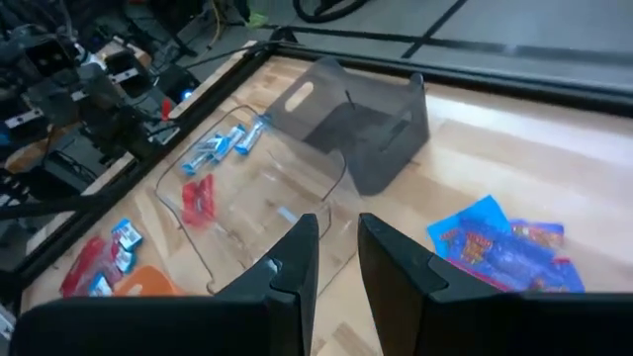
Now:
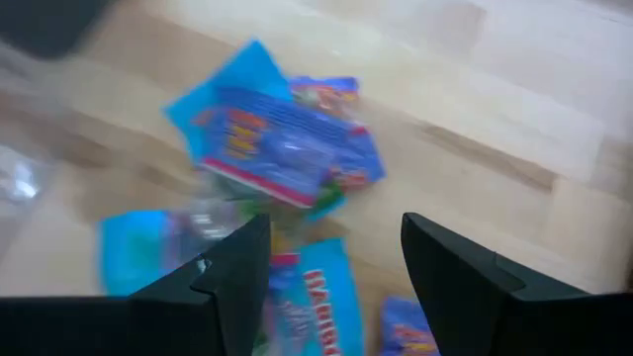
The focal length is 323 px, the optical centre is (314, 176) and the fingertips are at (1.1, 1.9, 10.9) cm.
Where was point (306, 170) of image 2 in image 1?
[516, 276]
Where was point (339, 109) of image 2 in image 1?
[547, 243]
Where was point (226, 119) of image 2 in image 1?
[464, 237]
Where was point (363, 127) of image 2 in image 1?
[566, 258]
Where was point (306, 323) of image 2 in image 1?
out of view
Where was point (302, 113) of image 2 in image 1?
[515, 239]
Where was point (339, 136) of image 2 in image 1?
[544, 260]
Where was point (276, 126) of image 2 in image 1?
[497, 245]
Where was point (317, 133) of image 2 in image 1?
[526, 254]
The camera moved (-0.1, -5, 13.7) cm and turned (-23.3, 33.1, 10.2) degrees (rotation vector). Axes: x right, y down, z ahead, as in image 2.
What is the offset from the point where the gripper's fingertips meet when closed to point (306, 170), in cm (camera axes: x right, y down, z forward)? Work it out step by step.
Match in image 1: (516, 276)
Lens distortion: small
Without the rotation = (516, 276) rotated by (23.3, -33.1, -10.2) degrees = (306, 118)
Parallax in y = 118 − 170 = -52 px
Pixels from centre = 118 − 176 = -58 px
Depth = (focal length × move down − pixels from centre × move ahead) / parallax = (323 × (-5) − (-58) × 13.7) / (-52) = (-1615 − (-794.6)) / (-52) = -820.4 / (-52) = 15.8 cm
Right of the camera = (x − centre x) × depth / focal length = (306 − 314) × 15.8 / 323 = -0.4 cm
Down from the camera = (y − centre y) × depth / focal length = (170 − 176) × 15.8 / 323 = -0.3 cm
Offset = (right, down, depth) − fingertips = (-0.4, -0.3, 15.8) − (1.1, 1.9, 10.9) = (-1.5, -2.2, 4.9) cm
Would the fingertips close on that exact spot? no
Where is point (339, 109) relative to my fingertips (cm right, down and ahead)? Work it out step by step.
Match in image 1: (547, 243)
Lens distortion: small
Without the rotation = (547, 243) rotated by (23.3, -33.1, -10.2) degrees = (326, 87)
Parallax in y = 87 − 109 = -22 px
Pixels from centre = 87 − 176 = -89 px
Depth = (focal length × move down − pixels from centre × move ahead) / parallax = (323 × (-5) − (-89) × 13.7) / (-22) = (-1615 − (-1219.3)) / (-22) = -395.7 / (-22) = 18.0 cm
Right of the camera = (x − centre x) × depth / focal length = (339 − 314) × 18.0 / 323 = 1.4 cm
Down from the camera = (y − centre y) × depth / focal length = (109 − 176) × 18.0 / 323 = -3.7 cm
Offset = (right, down, depth) − fingertips = (1.4, -3.7, 18.0) − (1.1, 1.9, 10.9) = (0.3, -5.6, 7.1) cm
Would the fingertips close on that exact spot? no
